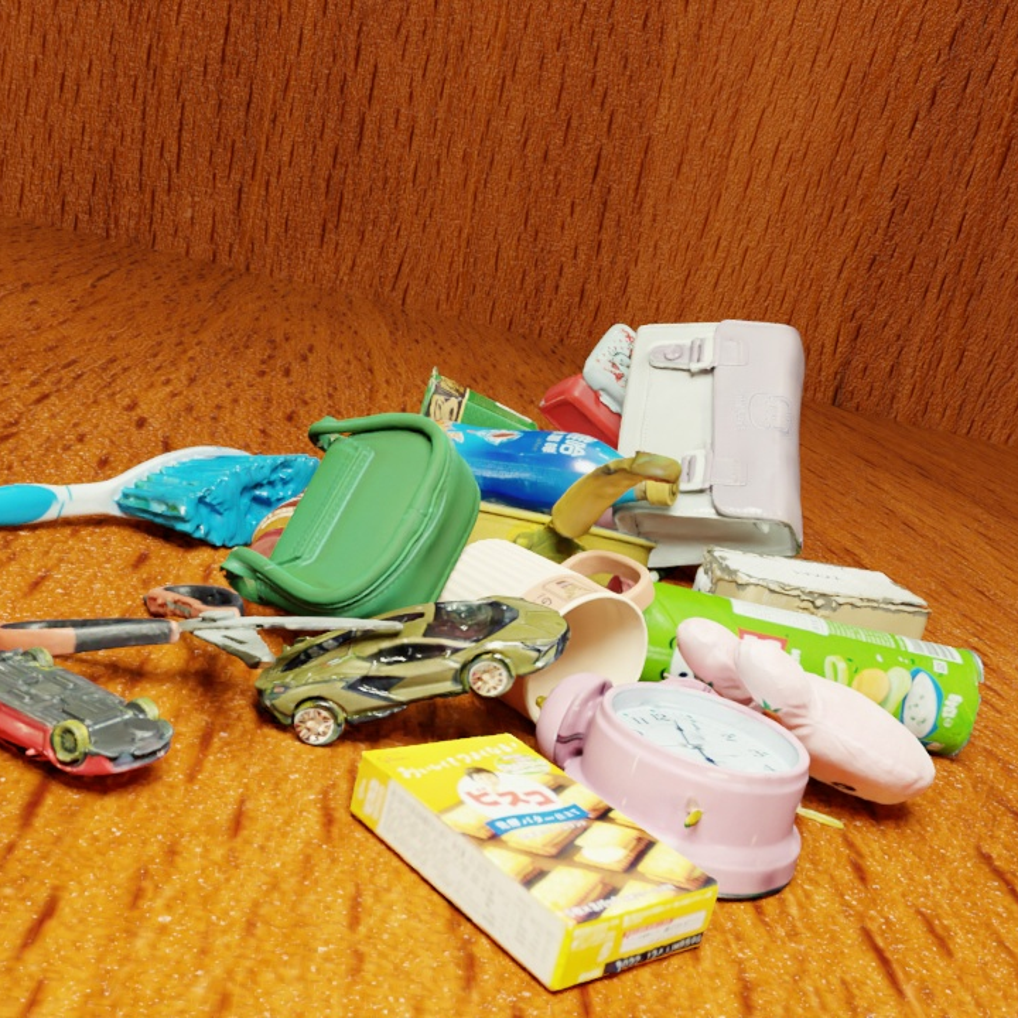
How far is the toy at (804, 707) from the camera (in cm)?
69.5
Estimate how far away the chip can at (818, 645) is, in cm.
80.5
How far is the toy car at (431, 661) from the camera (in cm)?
64.3
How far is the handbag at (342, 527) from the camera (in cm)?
73.3
